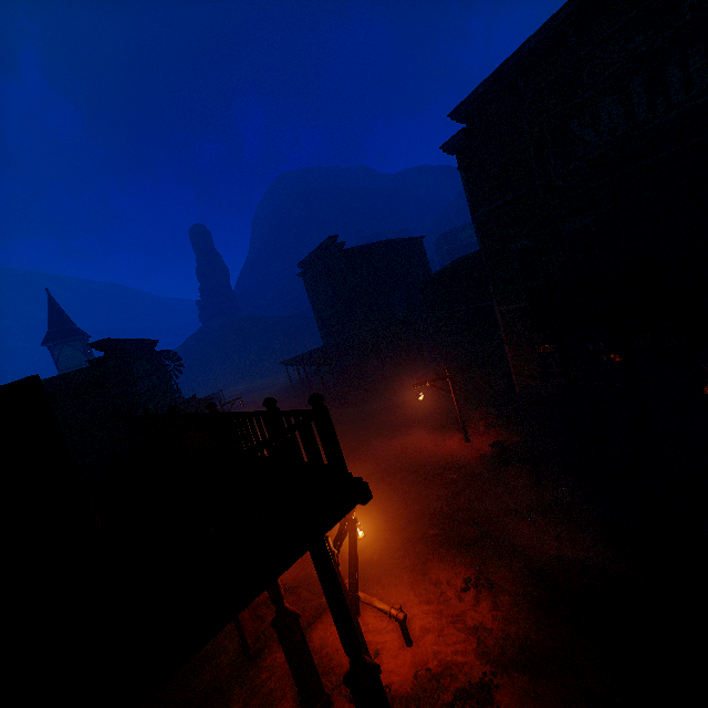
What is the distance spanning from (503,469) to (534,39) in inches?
528

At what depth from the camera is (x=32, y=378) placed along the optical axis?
177 inches

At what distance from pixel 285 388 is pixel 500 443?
34.9m

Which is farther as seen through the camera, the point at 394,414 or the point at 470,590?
the point at 394,414

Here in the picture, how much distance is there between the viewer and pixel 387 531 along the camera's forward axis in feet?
35.9

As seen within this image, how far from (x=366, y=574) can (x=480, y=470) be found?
18.3 ft

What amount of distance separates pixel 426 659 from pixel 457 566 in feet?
7.73

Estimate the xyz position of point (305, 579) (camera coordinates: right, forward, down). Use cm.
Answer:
(-136, 999, 635)

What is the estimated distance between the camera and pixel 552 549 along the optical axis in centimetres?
842

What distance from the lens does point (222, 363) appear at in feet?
242

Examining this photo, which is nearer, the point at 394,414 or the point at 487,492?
the point at 487,492

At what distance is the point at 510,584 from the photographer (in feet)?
25.7

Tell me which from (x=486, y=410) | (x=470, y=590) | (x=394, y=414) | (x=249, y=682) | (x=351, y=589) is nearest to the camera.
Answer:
(x=351, y=589)

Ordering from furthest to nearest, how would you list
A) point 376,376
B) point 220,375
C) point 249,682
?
point 220,375 → point 376,376 → point 249,682

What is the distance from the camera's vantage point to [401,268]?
30.1 meters

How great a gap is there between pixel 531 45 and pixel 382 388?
2224 cm

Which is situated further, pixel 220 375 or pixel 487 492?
pixel 220 375

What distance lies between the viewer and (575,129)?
10.5m

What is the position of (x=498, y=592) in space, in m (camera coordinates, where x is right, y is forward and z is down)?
(3.16, 7.75, 5.22)

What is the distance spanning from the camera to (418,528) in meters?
10.6

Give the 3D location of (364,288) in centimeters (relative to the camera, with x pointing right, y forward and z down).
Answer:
(85, 2855, -531)

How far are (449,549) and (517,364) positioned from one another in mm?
8684

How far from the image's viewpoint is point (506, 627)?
694 cm
